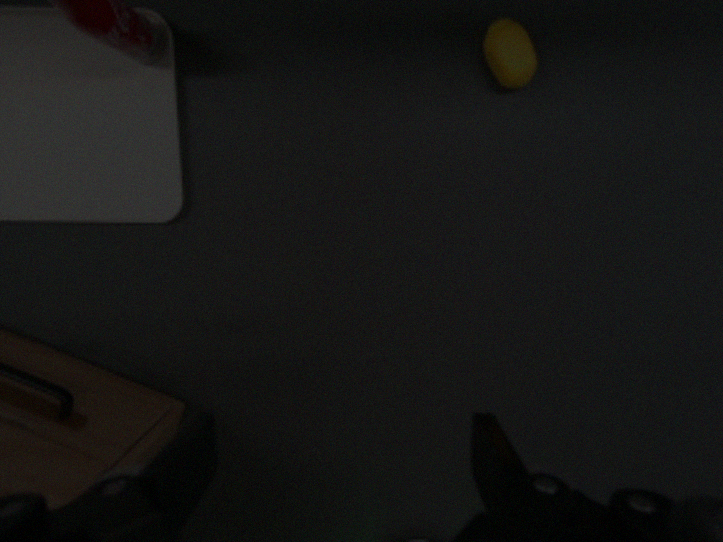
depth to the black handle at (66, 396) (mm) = 517
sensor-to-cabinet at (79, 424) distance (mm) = 527
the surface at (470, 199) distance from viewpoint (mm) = 599
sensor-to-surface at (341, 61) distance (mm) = 566
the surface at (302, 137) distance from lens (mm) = 584
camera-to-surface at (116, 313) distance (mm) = 631
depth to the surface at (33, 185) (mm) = 595
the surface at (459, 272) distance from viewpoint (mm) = 618
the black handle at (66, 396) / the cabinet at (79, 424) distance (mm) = 38
